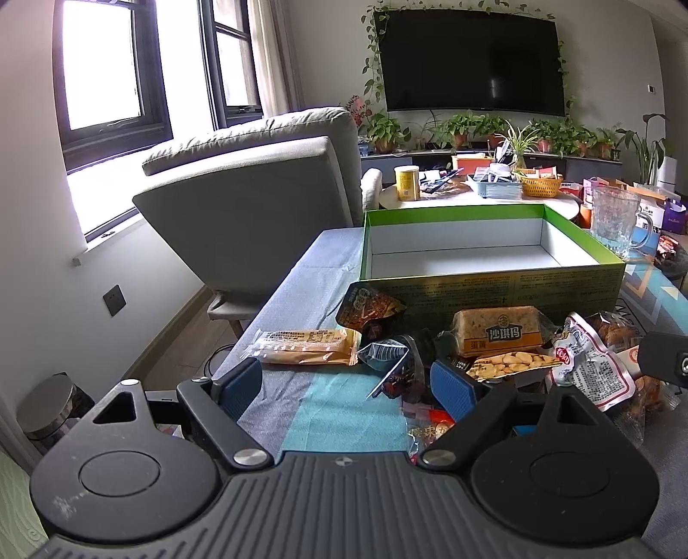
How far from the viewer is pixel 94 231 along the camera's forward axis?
2.951 ft

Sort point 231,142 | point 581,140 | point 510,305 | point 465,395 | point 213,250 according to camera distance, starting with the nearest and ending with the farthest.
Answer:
point 465,395 < point 510,305 < point 231,142 < point 213,250 < point 581,140

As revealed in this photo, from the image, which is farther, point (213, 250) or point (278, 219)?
point (213, 250)

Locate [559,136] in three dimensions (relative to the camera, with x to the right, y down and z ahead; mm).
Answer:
(1801, -1257, 2022)

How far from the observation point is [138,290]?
106.0cm

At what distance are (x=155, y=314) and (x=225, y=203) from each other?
72.6 centimetres

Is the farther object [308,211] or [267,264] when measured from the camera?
[267,264]

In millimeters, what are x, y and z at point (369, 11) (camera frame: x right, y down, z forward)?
(211, -2264, 1906)

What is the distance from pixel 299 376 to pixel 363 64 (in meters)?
2.71

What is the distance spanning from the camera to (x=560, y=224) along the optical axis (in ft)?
1.18

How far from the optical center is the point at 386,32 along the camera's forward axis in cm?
198.1

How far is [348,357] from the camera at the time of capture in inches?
11.03

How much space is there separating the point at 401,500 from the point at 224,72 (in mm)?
2468

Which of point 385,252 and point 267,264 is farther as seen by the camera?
point 267,264

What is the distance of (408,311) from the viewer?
10.86 inches

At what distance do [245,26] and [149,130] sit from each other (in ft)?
4.94

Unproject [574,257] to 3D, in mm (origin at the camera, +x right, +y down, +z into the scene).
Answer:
(294, -39, 331)

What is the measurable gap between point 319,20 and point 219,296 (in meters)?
2.47

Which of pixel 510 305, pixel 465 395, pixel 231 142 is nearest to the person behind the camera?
pixel 465 395

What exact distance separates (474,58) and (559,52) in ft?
2.77

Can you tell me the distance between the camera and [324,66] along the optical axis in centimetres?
223.4

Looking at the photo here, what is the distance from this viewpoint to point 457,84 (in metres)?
2.12

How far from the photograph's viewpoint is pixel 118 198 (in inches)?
41.40
